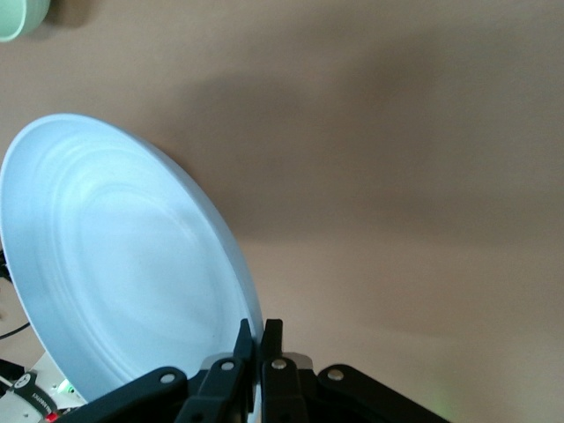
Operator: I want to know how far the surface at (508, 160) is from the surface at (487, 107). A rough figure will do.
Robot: Close to 2 inches.
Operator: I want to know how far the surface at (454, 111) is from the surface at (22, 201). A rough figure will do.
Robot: Close to 13 inches.
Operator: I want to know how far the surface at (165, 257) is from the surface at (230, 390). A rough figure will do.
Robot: Close to 5 inches.
